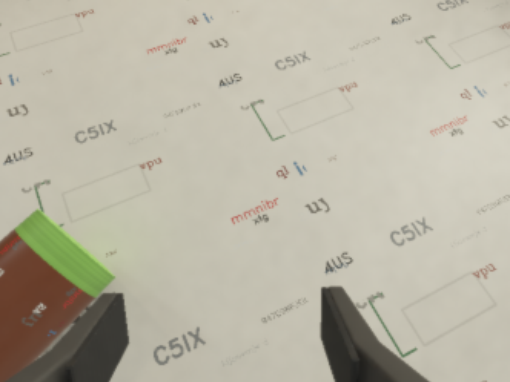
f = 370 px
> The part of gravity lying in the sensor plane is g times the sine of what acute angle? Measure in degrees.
26°
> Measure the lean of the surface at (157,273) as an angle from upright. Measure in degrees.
90°
